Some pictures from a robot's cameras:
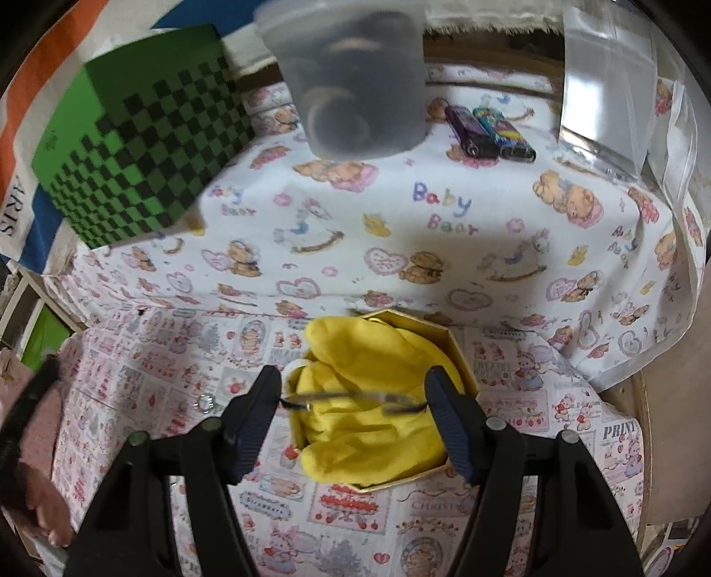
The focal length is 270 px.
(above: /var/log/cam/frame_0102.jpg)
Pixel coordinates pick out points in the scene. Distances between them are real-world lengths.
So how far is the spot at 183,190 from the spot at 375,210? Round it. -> 5 inches
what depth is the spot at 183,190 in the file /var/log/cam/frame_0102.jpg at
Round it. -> 6 inches
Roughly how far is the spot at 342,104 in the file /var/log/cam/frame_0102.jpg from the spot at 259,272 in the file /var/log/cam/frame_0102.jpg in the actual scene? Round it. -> 5 inches
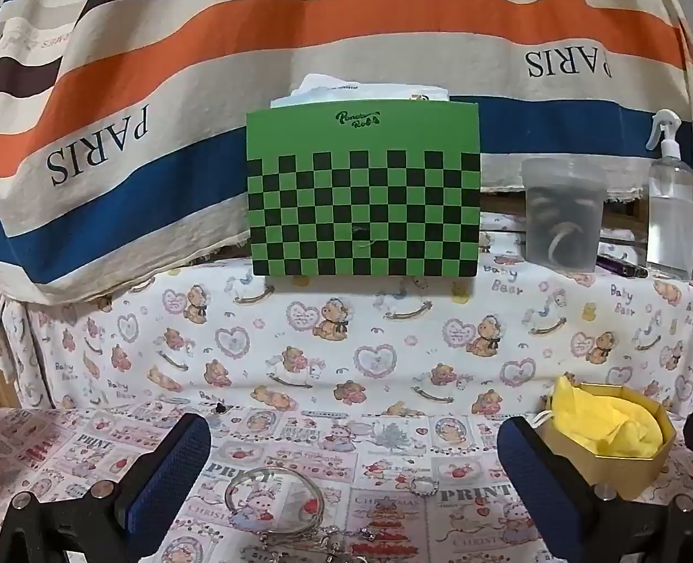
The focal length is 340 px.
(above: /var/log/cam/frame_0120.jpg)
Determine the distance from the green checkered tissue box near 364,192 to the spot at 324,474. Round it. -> 8 inches
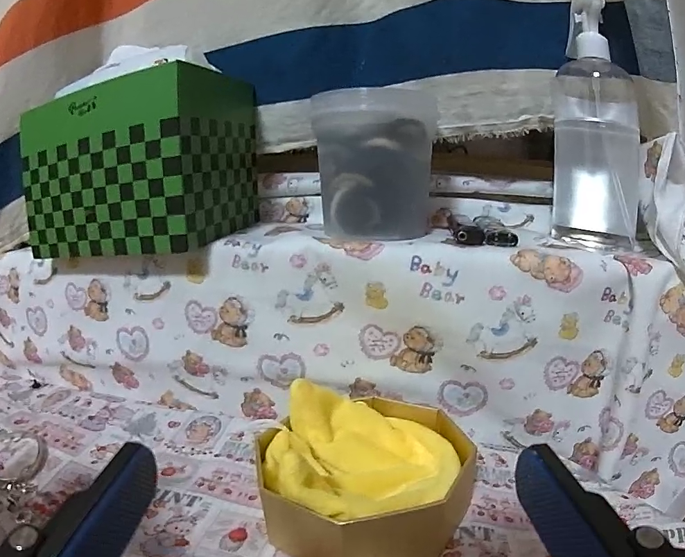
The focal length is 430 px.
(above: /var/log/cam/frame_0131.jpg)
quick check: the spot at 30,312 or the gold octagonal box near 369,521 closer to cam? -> the gold octagonal box near 369,521
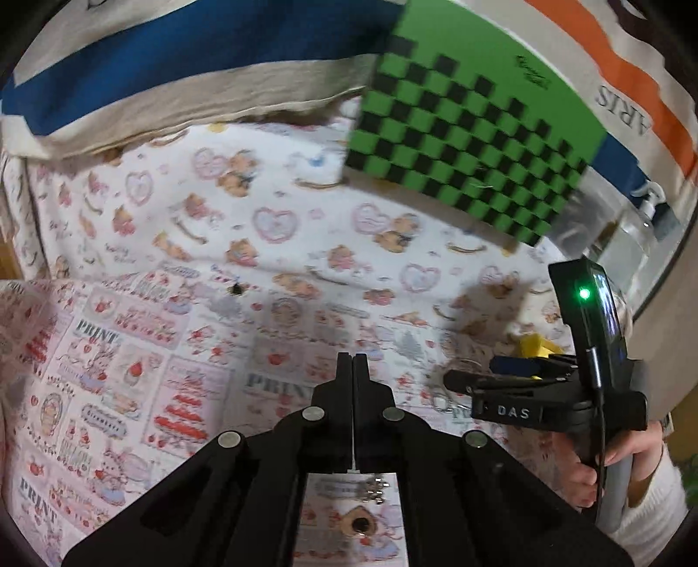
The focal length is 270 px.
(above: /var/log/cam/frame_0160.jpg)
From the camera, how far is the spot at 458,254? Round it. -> 9 inches
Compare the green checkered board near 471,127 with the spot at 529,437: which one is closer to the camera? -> the green checkered board near 471,127
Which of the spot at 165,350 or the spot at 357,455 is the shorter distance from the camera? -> the spot at 357,455
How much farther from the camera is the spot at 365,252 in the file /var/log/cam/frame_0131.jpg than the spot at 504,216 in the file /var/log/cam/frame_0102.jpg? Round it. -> 6 inches
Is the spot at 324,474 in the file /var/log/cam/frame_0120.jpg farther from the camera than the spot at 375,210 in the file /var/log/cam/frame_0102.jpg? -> yes
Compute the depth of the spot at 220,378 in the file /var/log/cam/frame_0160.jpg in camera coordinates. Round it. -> 6 inches
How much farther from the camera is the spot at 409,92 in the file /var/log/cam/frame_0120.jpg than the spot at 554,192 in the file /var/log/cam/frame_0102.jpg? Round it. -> 6 inches
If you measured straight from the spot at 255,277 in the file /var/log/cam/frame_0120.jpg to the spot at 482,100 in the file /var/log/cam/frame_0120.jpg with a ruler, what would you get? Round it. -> 12 inches
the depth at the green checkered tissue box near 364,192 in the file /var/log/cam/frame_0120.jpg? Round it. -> 9 inches
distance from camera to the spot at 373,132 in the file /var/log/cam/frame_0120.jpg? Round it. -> 9 inches
